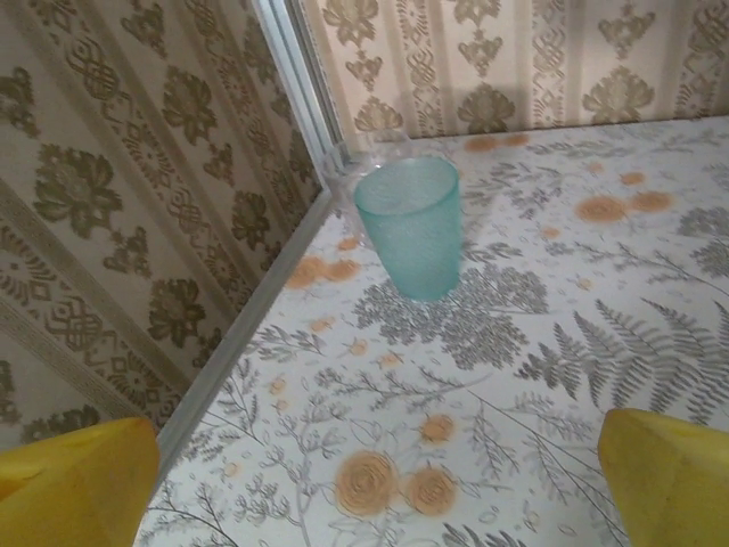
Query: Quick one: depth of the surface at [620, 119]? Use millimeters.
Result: Roughly 491 mm
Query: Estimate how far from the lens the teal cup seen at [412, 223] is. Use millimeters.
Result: Roughly 300 mm
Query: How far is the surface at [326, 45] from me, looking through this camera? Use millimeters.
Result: Roughly 543 mm
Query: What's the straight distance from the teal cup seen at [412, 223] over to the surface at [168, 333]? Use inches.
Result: Roughly 10.2 in
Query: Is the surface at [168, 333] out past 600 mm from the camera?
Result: Nope
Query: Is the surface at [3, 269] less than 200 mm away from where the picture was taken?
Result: Nope
